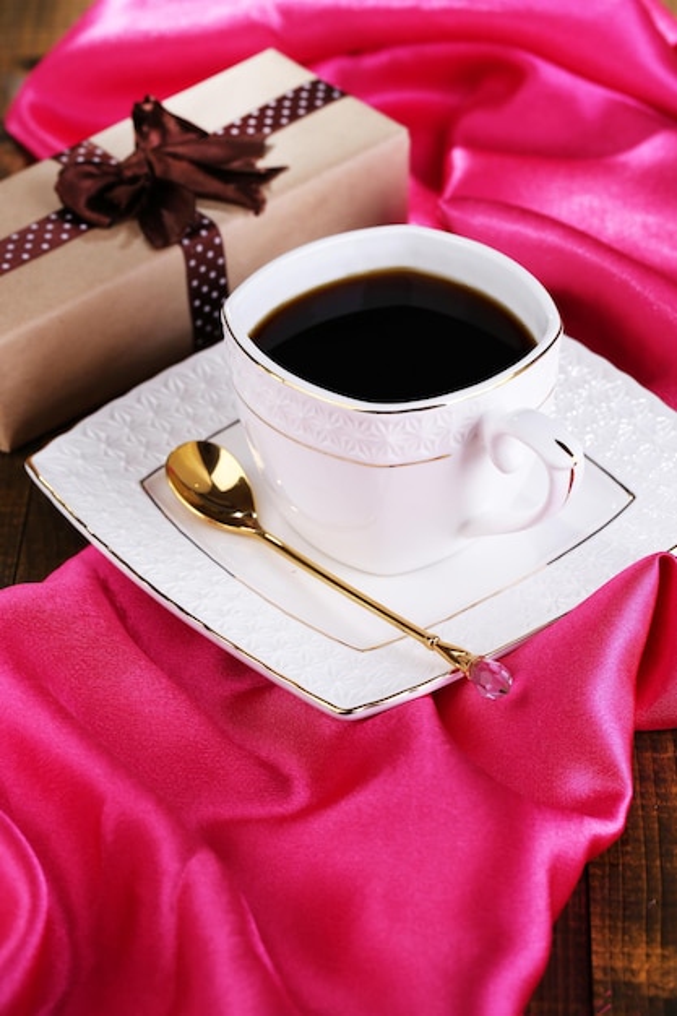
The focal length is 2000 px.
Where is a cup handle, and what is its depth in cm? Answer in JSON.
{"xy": [517, 456], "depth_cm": 49.5}
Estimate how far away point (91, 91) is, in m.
0.722
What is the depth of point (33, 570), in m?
0.556
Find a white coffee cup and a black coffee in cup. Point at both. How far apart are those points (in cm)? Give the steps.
White coffee cup: pixel (411, 442), depth ≈ 49.1 cm
Black coffee in cup: pixel (392, 336), depth ≈ 53.3 cm
Offset across the image ≈ 3.0 cm
Depth offset = 53.3 - 49.1 = 4.2 cm
Total distance = √(offset across the image² + depth offset²) = √(3.0² + 4.2²) = 5.2 cm
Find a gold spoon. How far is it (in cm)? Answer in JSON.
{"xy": [237, 513], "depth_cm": 54.0}
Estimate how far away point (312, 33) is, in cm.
71.4
